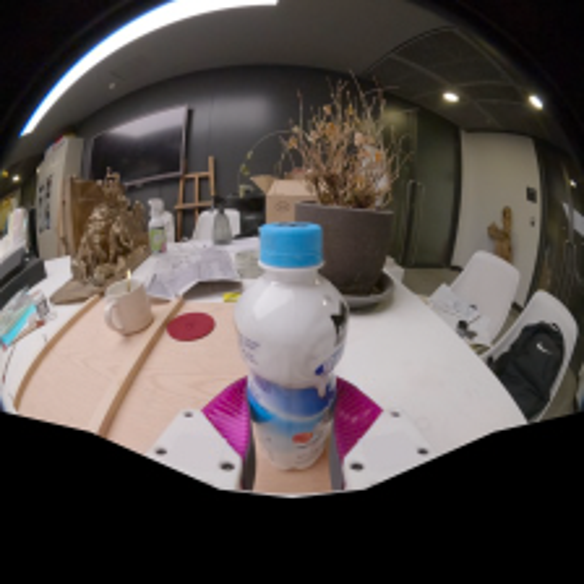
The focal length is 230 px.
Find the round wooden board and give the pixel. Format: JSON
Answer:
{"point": null}
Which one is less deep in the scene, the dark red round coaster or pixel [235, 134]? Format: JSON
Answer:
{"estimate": "dark red round coaster"}
